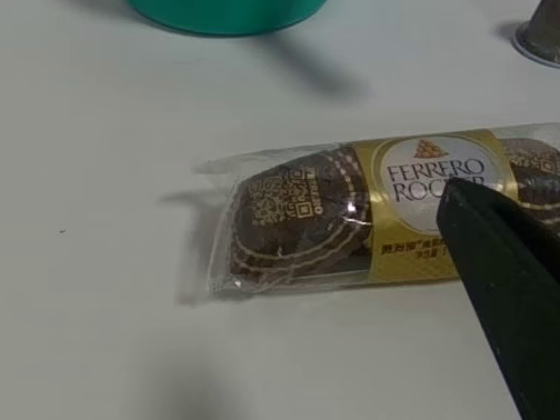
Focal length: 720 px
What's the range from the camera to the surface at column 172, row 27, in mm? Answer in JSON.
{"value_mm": 325}
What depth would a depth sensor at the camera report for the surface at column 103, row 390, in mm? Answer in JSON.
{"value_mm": 194}
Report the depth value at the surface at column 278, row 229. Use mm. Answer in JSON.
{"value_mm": 211}
